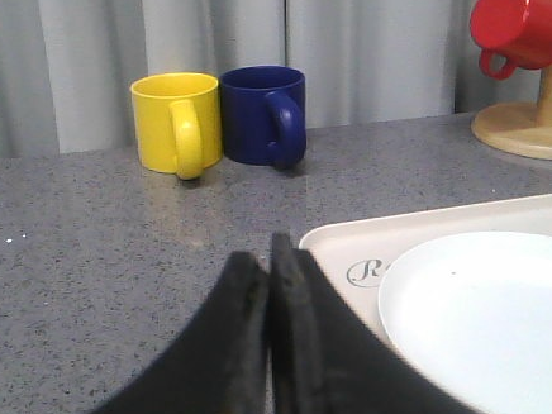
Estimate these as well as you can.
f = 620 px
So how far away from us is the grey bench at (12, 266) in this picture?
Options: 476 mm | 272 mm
476 mm
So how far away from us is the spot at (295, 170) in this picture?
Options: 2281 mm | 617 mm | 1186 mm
617 mm
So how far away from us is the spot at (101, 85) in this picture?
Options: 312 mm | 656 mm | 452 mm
656 mm
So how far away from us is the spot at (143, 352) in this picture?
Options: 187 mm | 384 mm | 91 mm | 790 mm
384 mm
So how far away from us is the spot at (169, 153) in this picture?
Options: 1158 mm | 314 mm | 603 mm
603 mm
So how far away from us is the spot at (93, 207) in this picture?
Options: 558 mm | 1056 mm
558 mm
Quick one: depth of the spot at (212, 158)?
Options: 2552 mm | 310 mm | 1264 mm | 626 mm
626 mm
